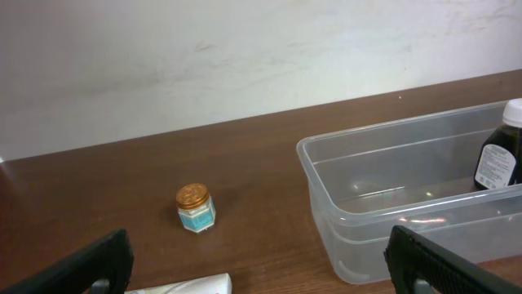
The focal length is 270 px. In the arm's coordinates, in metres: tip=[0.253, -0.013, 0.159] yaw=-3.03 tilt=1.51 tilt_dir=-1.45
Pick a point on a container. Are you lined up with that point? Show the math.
Container: at (390, 170)
Where the gripper would land if lowered straight down: below the image
Offset right in the image ≈ 0.144 m
Offset up in the image ≈ 0.211 m
Image right, in the arm's axes = (cos(yaw), sin(yaw)) = (cos(-3.03), sin(-3.03)) = (-0.994, -0.111)
Image up, in the arm's axes = (-sin(yaw), cos(yaw)) = (0.111, -0.994)
Move = offset right × image right + offset up × image up = 0.144 × (-0.994, -0.111) + 0.211 × (0.111, -0.994) = (-0.120, -0.226) m
Target = tip + move = (0.253, -0.013) + (-0.120, -0.226) = (0.133, -0.239) m
Distance to move = √((-0.120)² + (-0.226)²) = 0.256 m
Lined up (within 0.02 m)? 0.256 ≥ 0.02, so no
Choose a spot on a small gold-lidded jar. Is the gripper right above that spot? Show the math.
Small gold-lidded jar: at (196, 211)
Where the gripper would land if lowered straight down: below the image
Offset right in the image ≈ -0.097 m
Offset up in the image ≈ 0.171 m
Image right, in the arm's axes = (cos(yaw), sin(yaw)) = (cos(-3.03), sin(-3.03)) = (-0.994, -0.111)
Image up, in the arm's axes = (-sin(yaw), cos(yaw)) = (0.111, -0.994)
Move = offset right × image right + offset up × image up = -0.097 × (-0.994, -0.111) + 0.171 × (0.111, -0.994) = (0.115, -0.159) m
Target = tip + move = (0.253, -0.013) + (0.115, -0.159) = (0.368, -0.172) m
Distance to move = √(0.115² + (-0.159)²) = 0.196 m
Lined up (within 0.02 m)? 0.196 ≥ 0.02, so no
